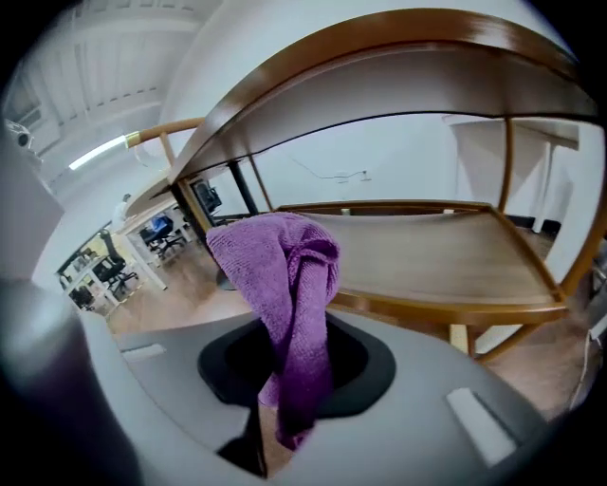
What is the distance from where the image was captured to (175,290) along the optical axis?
105.3cm

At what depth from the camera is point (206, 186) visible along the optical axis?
177.2 centimetres

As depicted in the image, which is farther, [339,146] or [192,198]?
[339,146]

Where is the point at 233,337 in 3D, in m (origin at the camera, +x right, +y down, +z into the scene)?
(-0.037, 0.051, 0.063)

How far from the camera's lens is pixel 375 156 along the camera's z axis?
814 millimetres

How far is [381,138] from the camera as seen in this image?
721 millimetres

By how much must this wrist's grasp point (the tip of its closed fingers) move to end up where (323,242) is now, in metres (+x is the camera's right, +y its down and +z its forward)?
(0.021, -0.052, -0.008)

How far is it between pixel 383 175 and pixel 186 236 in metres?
2.953

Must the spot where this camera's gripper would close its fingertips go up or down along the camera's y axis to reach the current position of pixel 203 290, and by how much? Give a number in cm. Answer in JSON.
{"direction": "down", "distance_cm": 34.4}

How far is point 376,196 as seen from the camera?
0.984 metres

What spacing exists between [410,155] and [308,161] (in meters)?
0.754

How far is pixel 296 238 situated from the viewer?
0.317 ft

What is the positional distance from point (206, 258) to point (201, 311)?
2.645ft

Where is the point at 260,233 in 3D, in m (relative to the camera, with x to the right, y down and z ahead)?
(-0.025, -0.004, 0.082)

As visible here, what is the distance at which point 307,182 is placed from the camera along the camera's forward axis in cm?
123.8

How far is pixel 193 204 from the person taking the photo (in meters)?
0.269

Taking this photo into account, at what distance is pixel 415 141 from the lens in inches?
24.35

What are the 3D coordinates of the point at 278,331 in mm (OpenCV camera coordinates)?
(-15, 55, 77)

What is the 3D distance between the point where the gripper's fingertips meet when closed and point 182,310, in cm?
123.8

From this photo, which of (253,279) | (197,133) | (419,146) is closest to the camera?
(253,279)

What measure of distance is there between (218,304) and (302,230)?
39.13 inches

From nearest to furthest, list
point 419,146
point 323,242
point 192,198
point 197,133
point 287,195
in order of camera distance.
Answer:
point 323,242, point 197,133, point 192,198, point 419,146, point 287,195

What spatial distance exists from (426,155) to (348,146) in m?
0.509

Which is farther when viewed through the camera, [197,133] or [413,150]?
[413,150]

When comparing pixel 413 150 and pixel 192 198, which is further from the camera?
pixel 413 150

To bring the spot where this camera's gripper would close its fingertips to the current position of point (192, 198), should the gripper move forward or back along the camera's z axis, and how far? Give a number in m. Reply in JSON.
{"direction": "forward", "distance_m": 0.157}

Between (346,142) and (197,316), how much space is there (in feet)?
5.073
